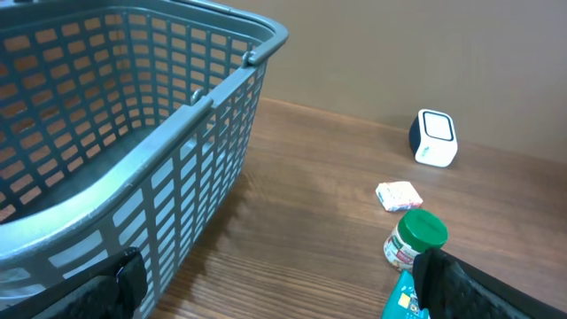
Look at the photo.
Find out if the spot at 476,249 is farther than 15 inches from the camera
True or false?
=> true
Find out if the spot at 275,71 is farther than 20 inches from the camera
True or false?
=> true
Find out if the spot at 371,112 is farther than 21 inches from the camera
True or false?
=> true
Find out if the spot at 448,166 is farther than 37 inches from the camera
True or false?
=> false
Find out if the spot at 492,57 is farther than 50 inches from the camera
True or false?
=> false
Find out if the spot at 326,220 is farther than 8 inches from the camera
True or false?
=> true
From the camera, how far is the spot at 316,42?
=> 27.8 inches
